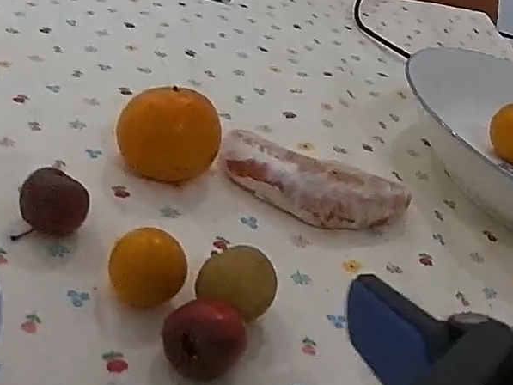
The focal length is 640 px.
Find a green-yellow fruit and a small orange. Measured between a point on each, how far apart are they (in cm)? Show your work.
Green-yellow fruit: at (237, 283), depth ≈ 19.4 cm
Small orange: at (147, 265), depth ≈ 19.7 cm
Difference in the image plane ≈ 2.8 cm
Depth difference = 19.7 − 19.4 = 0.3 cm
Straight-line distance = √(difference in the image plane² + depth difference²) = √(2.8² + 0.3²) = 2.8 cm
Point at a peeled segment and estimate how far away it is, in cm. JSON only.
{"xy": [317, 191], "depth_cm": 25.7}
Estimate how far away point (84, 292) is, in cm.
20.3
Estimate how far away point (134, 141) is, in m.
0.259
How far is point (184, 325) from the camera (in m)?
0.177
